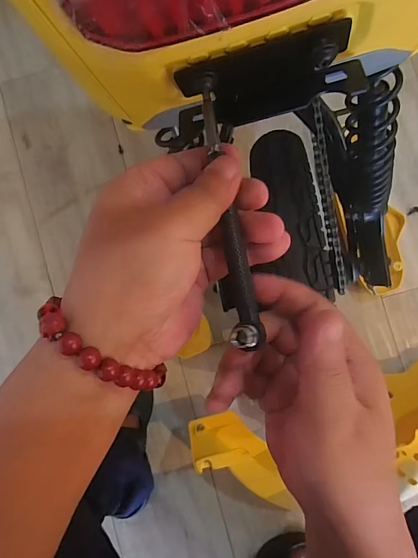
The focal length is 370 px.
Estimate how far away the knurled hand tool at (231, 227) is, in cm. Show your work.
Edges: (210, 90), (243, 350)
Real size parallel to the image plane ~ 14.6 cm
Size in the image = sqrt((243 - 210)**2 + (350 - 90)**2) = 262 px
Depth = focal length * real size / size in the image = 370 * 14.6 / 262 = 20.6 cm
